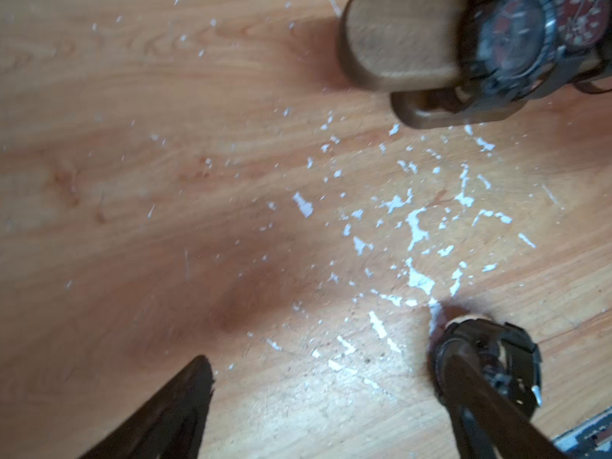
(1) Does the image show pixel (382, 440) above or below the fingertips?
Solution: Below.
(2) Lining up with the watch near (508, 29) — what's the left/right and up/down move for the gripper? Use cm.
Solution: Right: 9.7 cm, then up: 11.2 cm.
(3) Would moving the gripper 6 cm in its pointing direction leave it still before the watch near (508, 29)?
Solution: Yes.
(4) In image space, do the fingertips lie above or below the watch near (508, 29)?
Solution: Below.
